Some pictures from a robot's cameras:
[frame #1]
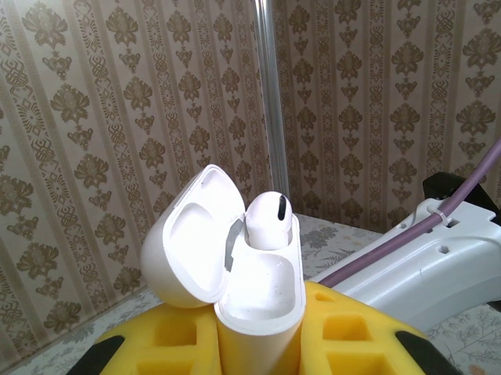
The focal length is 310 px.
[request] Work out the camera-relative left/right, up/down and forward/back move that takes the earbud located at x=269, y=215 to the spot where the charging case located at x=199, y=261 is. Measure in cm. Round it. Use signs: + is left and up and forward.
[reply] [+2, -1, -2]
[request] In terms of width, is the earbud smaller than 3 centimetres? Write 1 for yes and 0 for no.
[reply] 1
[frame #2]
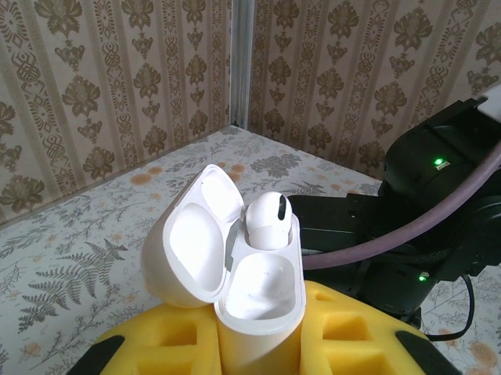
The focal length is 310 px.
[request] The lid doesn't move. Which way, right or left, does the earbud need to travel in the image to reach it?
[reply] left
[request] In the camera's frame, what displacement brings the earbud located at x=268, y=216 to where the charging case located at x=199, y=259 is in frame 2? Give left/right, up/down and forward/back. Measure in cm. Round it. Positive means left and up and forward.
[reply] [+2, -1, -2]
